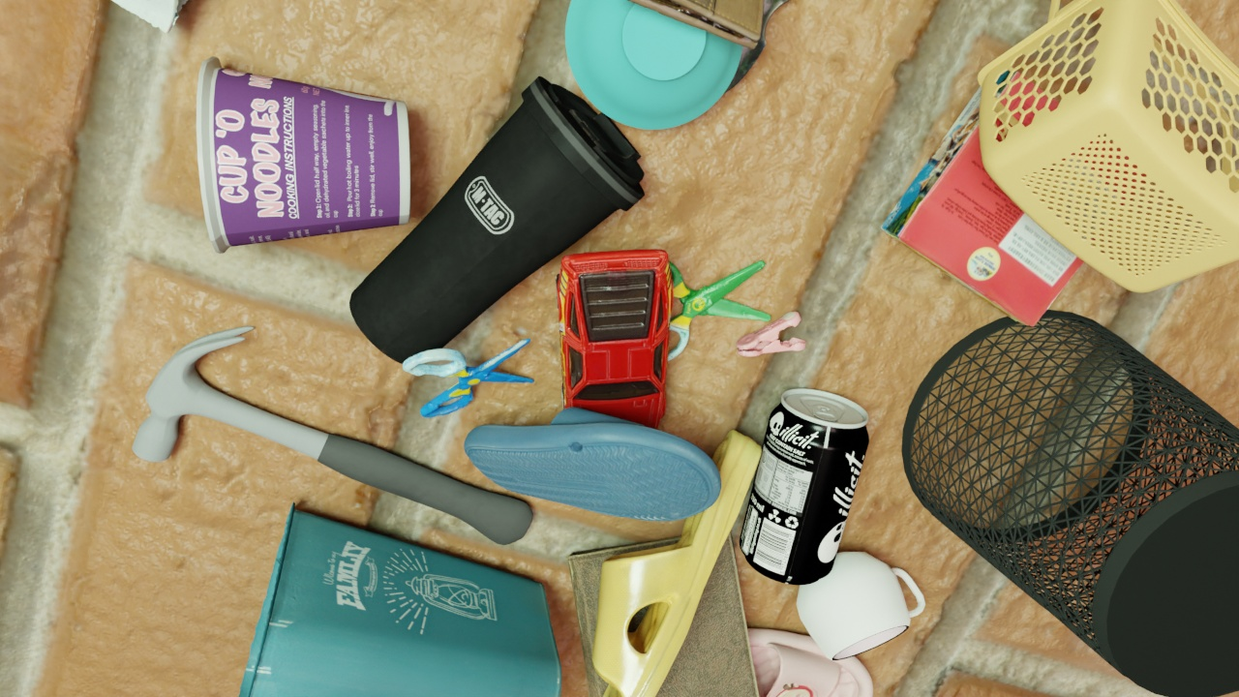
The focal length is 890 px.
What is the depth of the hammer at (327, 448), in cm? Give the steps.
Edge pixels: (143, 420), (531, 511)
Physical size across the view ~ 31.6 cm
Apparent size = sqrt((531 - 143)**2 + (511 - 420)**2) = 399 px
Depth = focal length * physical size / apparent size = 890 * 31.6 / 399 = 70.5 cm
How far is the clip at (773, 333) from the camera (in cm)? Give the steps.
Edge pixels: (737, 353), (804, 340)
Physical size across the view ~ 5.4 cm
Apparent size = sqrt((804 - 737)**2 + (353 - 340)**2) = 68 px
Depth = focal length * physical size / apparent size = 890 * 5.4 / 68 = 70.7 cm
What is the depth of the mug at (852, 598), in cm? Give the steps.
Edge pixels: (811, 638), (906, 571)
Physical size across the view ~ 10.1 cm
Apparent size = sqrt((906 - 811)**2 + (638 - 571)**2) = 116 px
Depth = focal length * physical size / apparent size = 890 * 10.1 / 116 = 77.5 cm
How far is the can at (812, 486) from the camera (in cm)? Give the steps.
Edge pixels: (829, 392), (779, 581)
Physical size across the view ~ 16.1 cm
Apparent size = sqrt((829 - 779)**2 + (581 - 392)**2) = 196 px
Depth = focal length * physical size / apparent size = 890 * 16.1 / 196 = 73.1 cm
